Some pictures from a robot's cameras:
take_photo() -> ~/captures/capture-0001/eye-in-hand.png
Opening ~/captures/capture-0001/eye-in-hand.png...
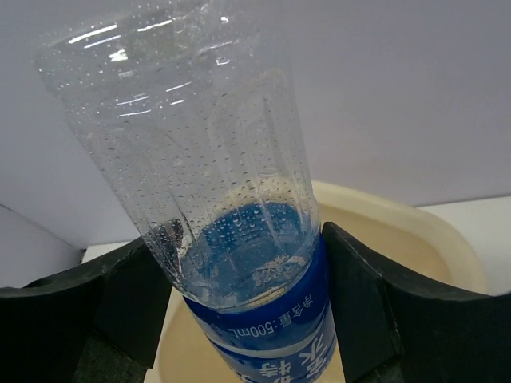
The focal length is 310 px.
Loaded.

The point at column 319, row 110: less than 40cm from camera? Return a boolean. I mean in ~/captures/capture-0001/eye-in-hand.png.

true

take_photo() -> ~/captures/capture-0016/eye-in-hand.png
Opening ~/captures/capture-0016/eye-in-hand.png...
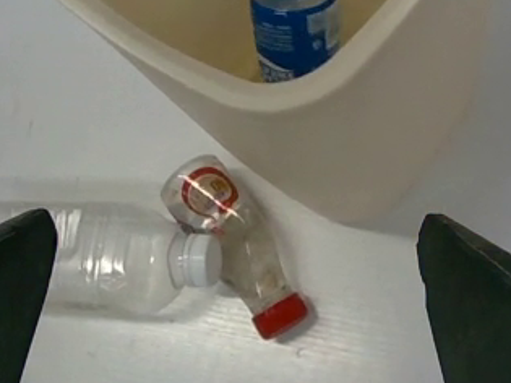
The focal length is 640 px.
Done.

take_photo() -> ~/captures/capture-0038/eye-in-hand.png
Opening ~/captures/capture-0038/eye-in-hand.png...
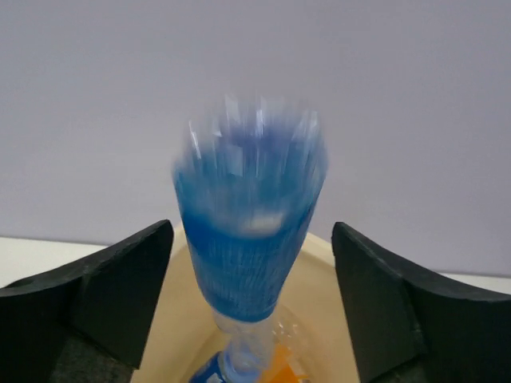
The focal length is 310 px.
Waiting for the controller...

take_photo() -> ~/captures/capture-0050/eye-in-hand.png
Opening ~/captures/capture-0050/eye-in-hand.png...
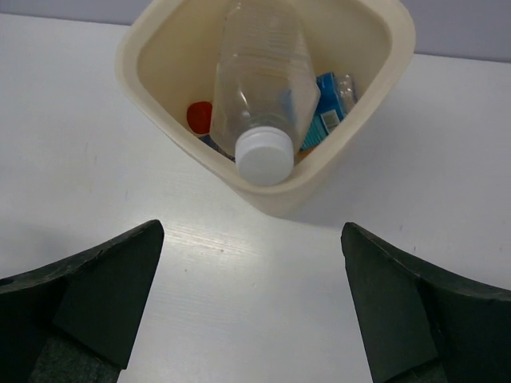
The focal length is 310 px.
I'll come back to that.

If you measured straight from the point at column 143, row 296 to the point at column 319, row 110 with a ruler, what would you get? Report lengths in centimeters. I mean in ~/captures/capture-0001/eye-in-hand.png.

27.9cm

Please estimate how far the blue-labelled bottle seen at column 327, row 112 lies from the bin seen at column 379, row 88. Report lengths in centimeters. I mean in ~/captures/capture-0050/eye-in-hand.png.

8.1cm

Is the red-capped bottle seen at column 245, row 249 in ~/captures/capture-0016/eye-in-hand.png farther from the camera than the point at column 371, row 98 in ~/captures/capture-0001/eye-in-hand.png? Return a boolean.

true

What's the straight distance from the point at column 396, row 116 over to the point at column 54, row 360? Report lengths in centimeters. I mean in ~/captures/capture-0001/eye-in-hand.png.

34.7cm

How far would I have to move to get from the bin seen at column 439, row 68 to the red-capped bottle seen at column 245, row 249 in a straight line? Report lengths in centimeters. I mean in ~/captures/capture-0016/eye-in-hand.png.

21.7cm

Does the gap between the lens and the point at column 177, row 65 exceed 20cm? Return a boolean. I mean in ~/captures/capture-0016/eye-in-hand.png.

true

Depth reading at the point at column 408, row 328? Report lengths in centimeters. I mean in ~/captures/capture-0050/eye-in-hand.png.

8.2cm

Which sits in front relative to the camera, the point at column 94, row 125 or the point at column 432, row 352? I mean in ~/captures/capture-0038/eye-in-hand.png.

the point at column 432, row 352

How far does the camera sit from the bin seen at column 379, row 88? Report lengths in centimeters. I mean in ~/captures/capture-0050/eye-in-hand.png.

24.1cm

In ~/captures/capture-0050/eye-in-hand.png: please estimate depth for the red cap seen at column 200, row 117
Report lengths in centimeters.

37.1cm

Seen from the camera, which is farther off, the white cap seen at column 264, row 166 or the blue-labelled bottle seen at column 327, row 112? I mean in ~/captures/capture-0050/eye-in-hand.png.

the blue-labelled bottle

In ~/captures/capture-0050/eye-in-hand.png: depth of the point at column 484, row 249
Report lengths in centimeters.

45.0cm

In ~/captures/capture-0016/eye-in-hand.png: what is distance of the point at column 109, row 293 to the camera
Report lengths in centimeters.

47.5cm

